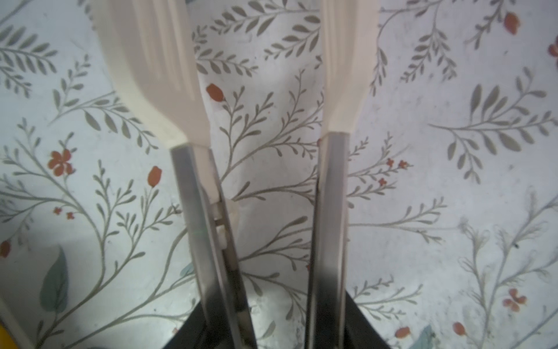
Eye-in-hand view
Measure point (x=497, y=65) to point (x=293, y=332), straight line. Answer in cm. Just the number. 16.9
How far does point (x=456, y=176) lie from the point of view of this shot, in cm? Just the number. 10.2
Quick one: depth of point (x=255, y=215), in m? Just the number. 0.102
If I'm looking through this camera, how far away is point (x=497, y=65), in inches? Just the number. 4.0
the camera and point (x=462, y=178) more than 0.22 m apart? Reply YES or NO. NO.
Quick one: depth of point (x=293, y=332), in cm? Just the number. 10.4
